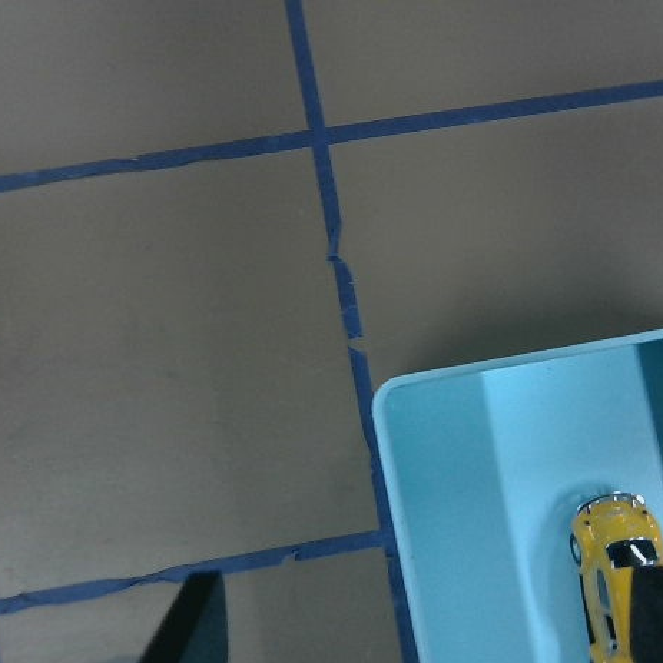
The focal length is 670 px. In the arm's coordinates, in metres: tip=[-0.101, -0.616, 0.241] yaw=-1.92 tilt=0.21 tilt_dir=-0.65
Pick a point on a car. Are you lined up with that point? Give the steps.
Car: pixel (617, 537)
Where the gripper would land: (372, 477)
Error right in the picture ≈ 0.133 m
Error up in the picture ≈ -0.033 m
Picture right, in the arm's axes = (cos(yaw), sin(yaw)) = (cos(-1.92), sin(-1.92)) = (-0.342, -0.940)
Picture up, in the arm's axes = (-sin(yaw), cos(yaw)) = (0.940, -0.342)
Move = error right × picture right + error up × picture up = 0.133 × (-0.342, -0.940) + (-0.033) × (0.940, -0.342) = (-0.077, -0.114) m
New position = tip + move = (-0.101, -0.616) + (-0.077, -0.114) = (-0.178, -0.730) m
Distance to move = √((-0.077)² + (-0.114)²) = 0.138 m
Lined up (within 0.02 m)? 0.138 ≥ 0.02, so no
